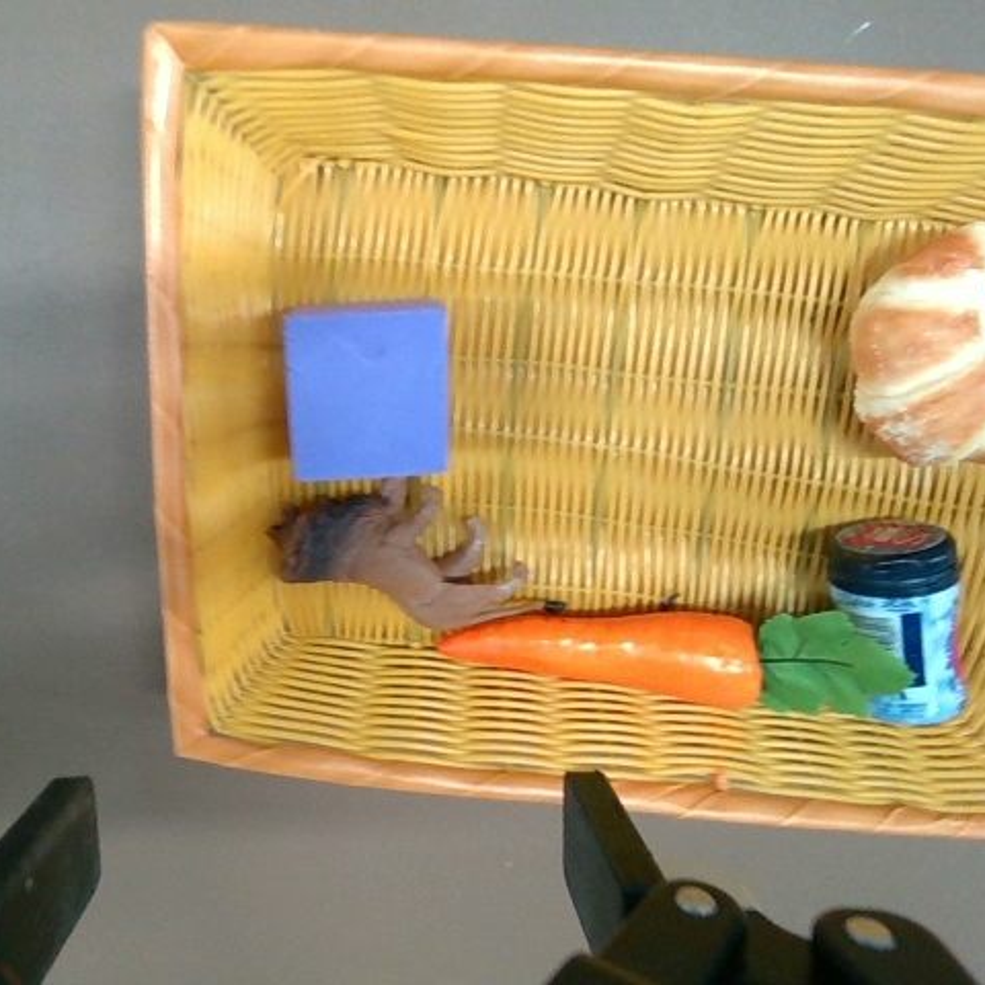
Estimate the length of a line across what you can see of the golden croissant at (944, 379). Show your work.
True size ≈ 8.6 cm
Endpoints: (941, 237), (946, 463)
Size in pixels = sqrt((946 - 941)^2 + (463 - 237)^2) = 226 px
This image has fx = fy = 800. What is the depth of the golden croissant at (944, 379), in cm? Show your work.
Depth = focal length * true size / size in pixels = 800 * 8.6 / 226 = 30.4 cm
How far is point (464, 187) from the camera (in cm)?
32.6
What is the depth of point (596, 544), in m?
0.370
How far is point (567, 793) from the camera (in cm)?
14.2
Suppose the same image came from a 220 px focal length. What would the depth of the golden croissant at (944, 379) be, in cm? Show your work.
Depth = focal length * true size / size in pixels = 220 * 8.6 / 226 = 8.4 cm
